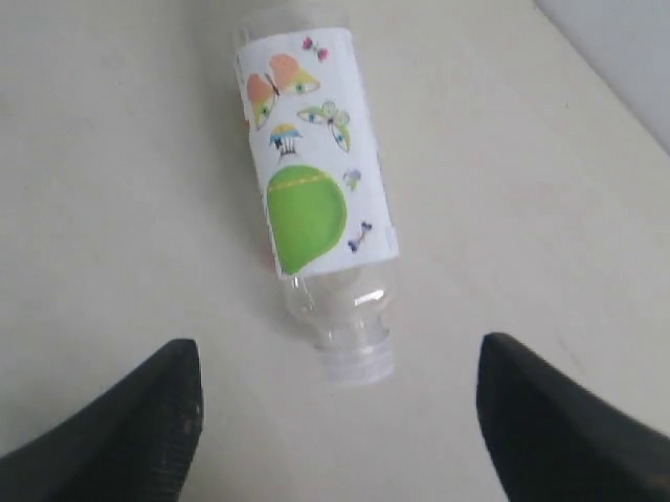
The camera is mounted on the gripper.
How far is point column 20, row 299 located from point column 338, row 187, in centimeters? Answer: Between point column 20, row 299 and point column 338, row 187, the distance is 18.2 centimeters.
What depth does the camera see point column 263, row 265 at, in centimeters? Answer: Looking through the camera, point column 263, row 265 is about 29.7 centimeters away.
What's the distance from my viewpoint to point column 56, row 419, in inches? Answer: The camera is separated from point column 56, row 419 by 10.9 inches.
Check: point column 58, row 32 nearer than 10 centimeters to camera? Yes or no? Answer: no
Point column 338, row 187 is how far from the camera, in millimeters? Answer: The camera sees point column 338, row 187 at a depth of 241 millimeters.
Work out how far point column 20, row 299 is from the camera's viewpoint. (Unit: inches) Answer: The distance between the lens and point column 20, row 299 is 10.9 inches.
